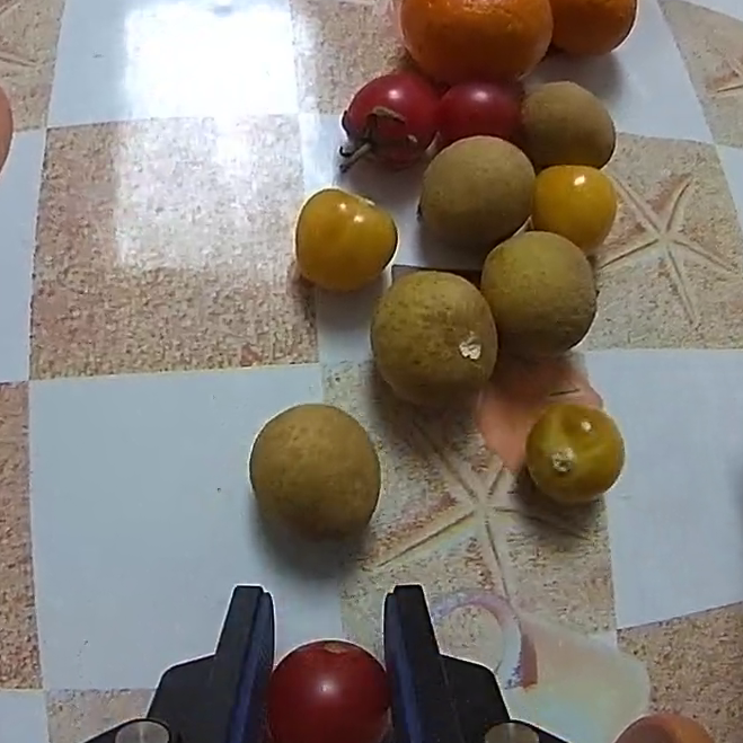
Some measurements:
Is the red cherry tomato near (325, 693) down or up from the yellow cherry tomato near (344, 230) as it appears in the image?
Down.

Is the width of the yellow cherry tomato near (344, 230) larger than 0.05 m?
No.

